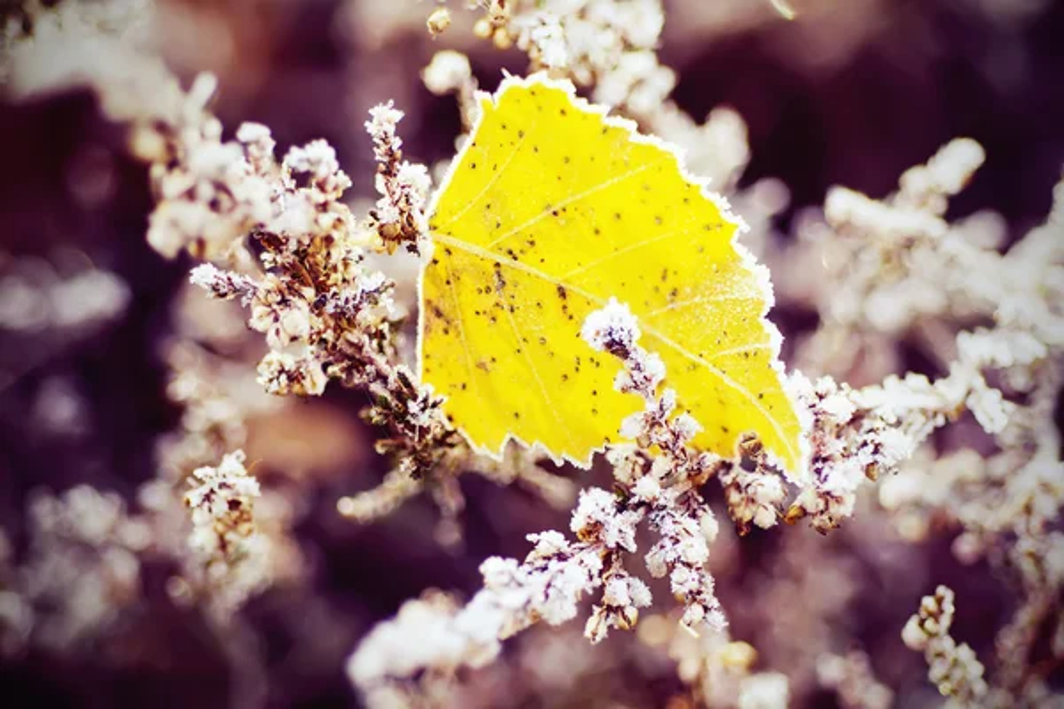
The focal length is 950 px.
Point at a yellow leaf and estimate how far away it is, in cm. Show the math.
Pixel: (568, 261)
Endpoints: (454, 162), (795, 470)
Size in pixels = sqrt((795 - 454)^2 + (470 - 162)^2) = 460 px
Actual size ≈ 4.3 cm
Distance = focal length * actual size / size in pixels = 950 * 4.3 / 460 = 8.9 cm
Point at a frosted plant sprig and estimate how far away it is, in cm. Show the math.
Pixel: (589, 548)
Endpoints: (369, 697), (696, 431)
Size in pixels = sqrt((696 - 369)^2 + (697 - 431)^2) = 422 px
Actual size ≈ 3.7 cm
Distance = focal length * actual size / size in pixels = 950 * 3.7 / 422 = 8.3 cm
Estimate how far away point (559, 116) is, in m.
0.086
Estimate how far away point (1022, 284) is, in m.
0.122
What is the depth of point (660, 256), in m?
0.088
